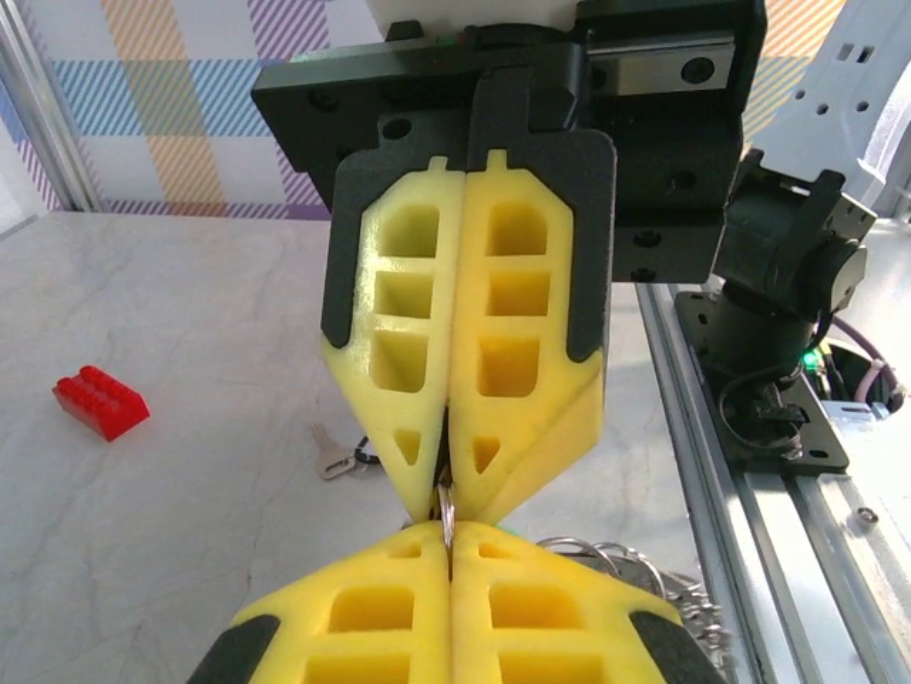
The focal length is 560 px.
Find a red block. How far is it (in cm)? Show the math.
Pixel: (93, 398)
Endpoints: (86, 423), (116, 380)
Size in pixels = √((116 - 86)² + (423 - 380)²) = 52 px
Physical size ≈ 3.4 cm
Distance = focal length · physical size / size in pixels = 560 · 3.4 / 52 = 36.6 cm
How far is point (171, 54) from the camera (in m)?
0.65
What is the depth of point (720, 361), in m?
0.39
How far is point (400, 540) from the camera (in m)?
0.08
